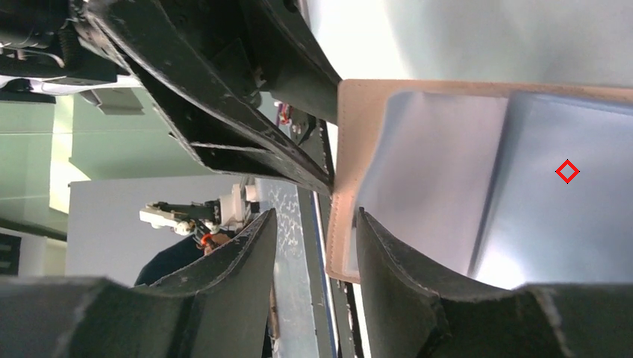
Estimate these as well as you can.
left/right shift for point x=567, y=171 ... Right: 9.2 cm
